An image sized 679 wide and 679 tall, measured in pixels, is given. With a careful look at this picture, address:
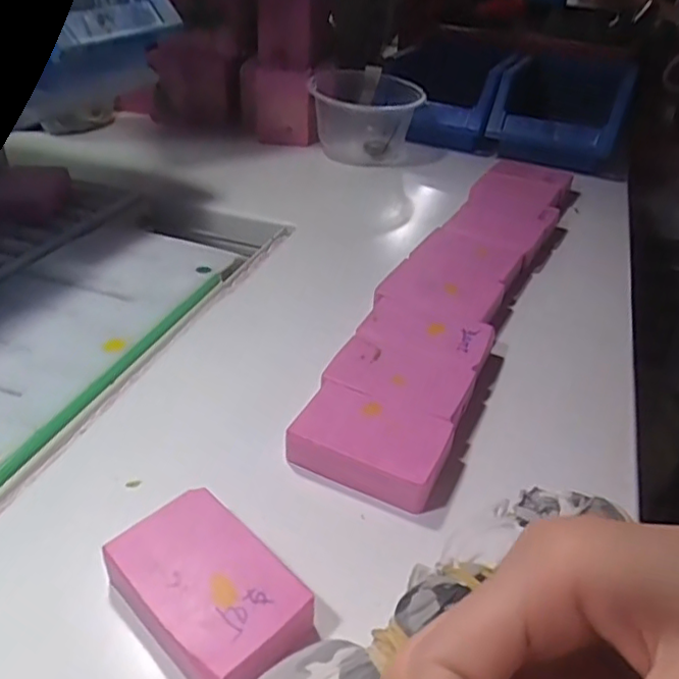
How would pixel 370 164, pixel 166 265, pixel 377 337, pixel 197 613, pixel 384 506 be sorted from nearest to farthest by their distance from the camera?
1. pixel 197 613
2. pixel 384 506
3. pixel 377 337
4. pixel 166 265
5. pixel 370 164

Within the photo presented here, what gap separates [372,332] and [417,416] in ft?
0.23

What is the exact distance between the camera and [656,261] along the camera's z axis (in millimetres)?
726

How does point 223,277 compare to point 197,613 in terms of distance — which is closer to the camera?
point 197,613

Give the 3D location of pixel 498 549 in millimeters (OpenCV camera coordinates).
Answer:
(51, 68, 203)

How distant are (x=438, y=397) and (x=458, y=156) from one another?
1.359ft

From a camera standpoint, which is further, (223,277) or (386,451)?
(223,277)

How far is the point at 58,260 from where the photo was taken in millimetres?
420

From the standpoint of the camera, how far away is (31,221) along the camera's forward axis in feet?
1.54

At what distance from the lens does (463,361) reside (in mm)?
337

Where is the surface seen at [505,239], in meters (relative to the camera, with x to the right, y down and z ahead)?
(0.120, -0.073, 0.455)

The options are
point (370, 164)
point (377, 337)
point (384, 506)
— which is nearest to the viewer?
point (384, 506)

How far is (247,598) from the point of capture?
0.22 metres

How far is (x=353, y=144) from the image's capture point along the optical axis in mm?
625

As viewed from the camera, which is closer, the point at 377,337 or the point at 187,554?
the point at 187,554

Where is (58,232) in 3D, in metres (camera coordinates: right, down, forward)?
(-0.209, -0.079, 0.468)

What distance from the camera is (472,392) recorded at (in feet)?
1.05

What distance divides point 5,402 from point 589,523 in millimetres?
270

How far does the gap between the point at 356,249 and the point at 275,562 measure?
17.44 inches

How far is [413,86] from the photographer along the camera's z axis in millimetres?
636

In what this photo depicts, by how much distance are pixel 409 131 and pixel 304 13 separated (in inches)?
6.04

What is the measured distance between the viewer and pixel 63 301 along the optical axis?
379 millimetres

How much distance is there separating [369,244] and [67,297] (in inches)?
12.54
